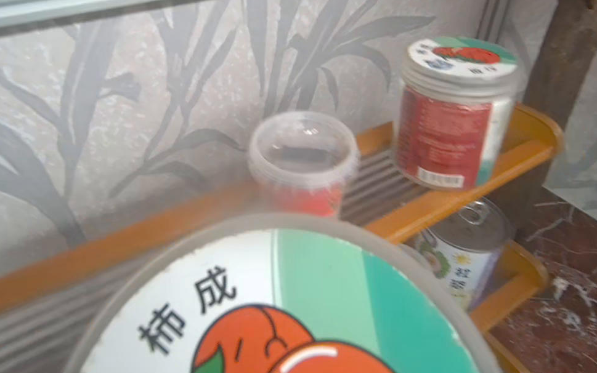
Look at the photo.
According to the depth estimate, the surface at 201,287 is 3.4 inches from the camera.
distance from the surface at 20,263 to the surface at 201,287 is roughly 22.2 inches
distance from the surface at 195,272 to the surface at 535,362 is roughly 23.3 inches
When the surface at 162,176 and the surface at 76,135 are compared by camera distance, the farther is the surface at 162,176.
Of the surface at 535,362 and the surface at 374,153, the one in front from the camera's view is the surface at 374,153.
